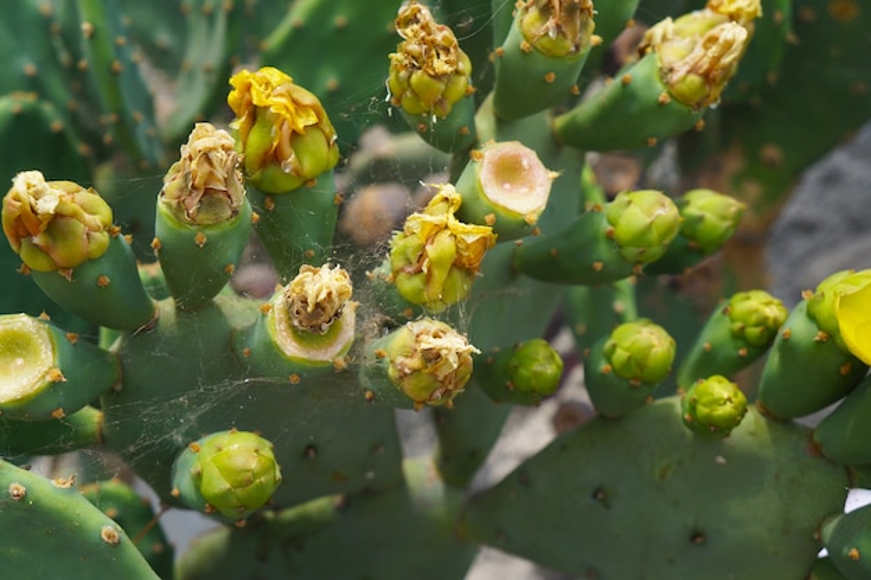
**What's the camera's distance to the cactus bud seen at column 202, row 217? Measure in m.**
That's 0.563 m.

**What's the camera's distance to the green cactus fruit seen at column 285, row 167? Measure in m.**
That's 0.583 m.

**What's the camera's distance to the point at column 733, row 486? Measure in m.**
That's 0.665 m.

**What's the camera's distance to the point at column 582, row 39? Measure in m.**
That's 0.609 m.

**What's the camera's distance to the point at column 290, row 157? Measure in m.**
That's 0.581 m.

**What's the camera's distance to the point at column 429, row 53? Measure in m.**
That's 0.590 m.

